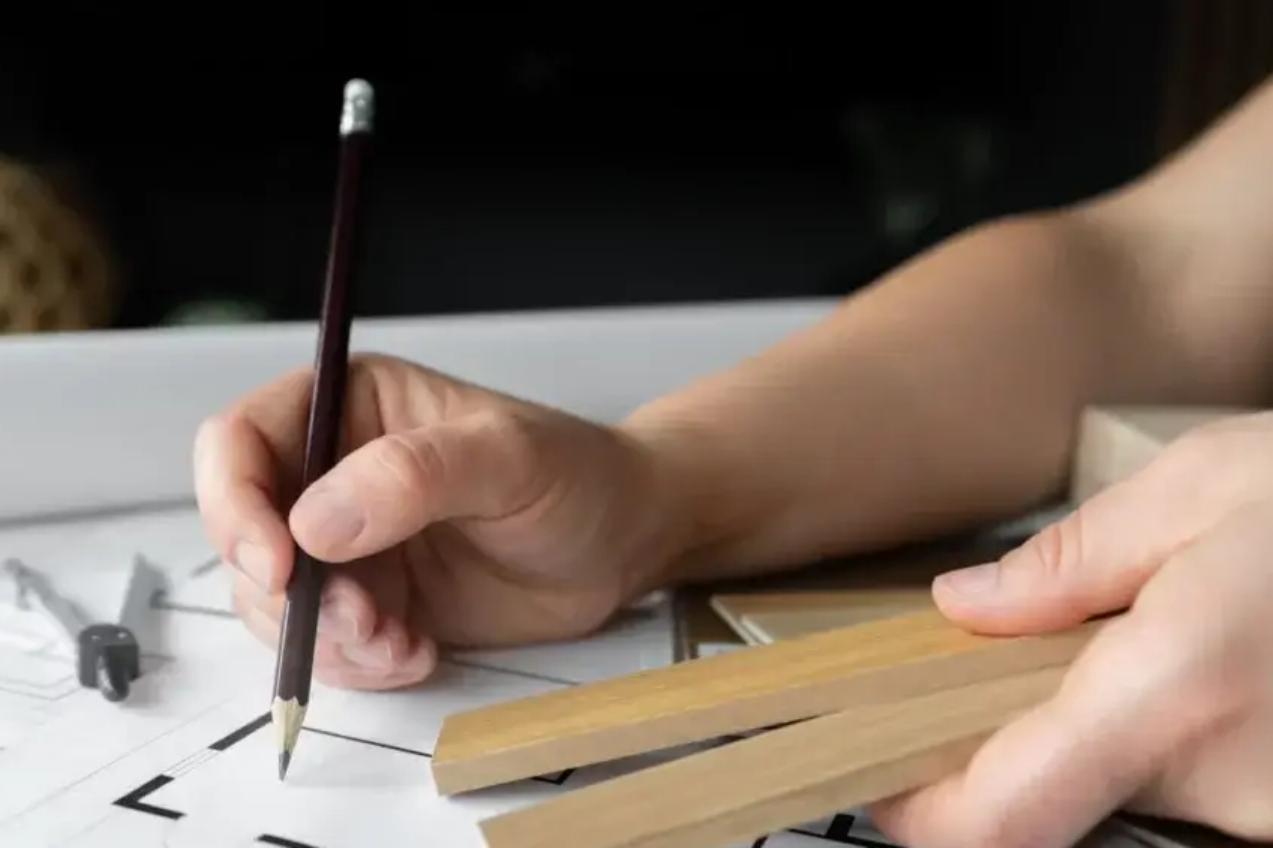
the pencil @ (x=320, y=429) aperture needed	0.3 inches
the pencil @ (x=320, y=429) distance from viewpoint	21.5 inches
the pencil @ (x=320, y=429) overall length	7.2 inches
the drafting compass @ (x=87, y=636) z distance from camera	21.4 inches
